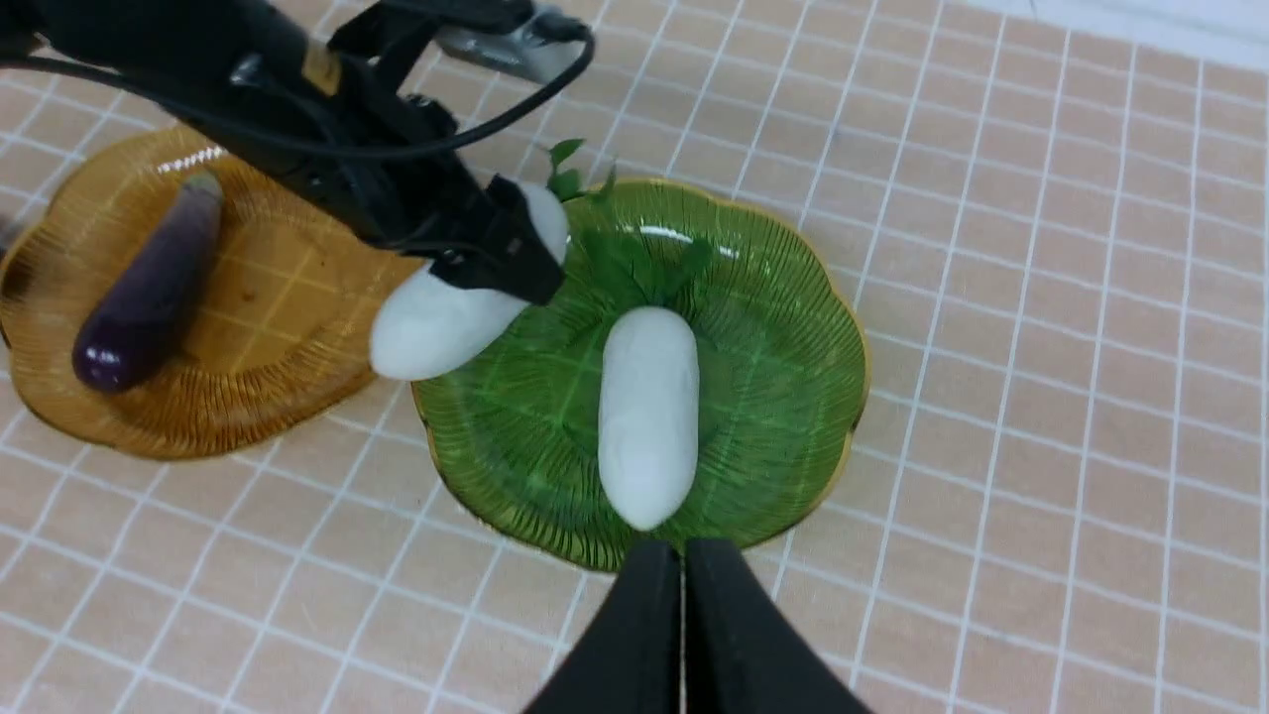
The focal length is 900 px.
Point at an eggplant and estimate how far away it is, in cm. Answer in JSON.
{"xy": [143, 313], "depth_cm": 50.1}
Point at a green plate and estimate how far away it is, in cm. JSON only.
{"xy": [781, 348], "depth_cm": 53.8}
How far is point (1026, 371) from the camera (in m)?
0.538
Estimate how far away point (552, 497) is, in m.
0.493
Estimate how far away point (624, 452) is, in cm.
46.1
